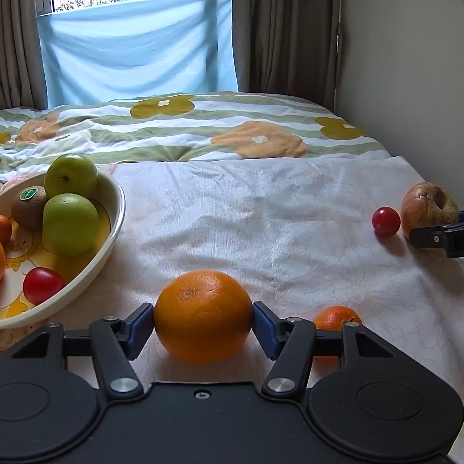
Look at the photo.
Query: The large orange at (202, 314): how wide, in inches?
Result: 2.0 inches
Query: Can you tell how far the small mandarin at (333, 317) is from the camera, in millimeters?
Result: Depth: 144 millimeters.
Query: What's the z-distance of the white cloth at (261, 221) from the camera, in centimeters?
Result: The camera is 24.0 centimeters from the white cloth at (261, 221).
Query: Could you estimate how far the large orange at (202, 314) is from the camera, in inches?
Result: I'd say 5.0 inches.
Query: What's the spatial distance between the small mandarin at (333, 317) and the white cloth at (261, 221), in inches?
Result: Just about 4.7 inches.
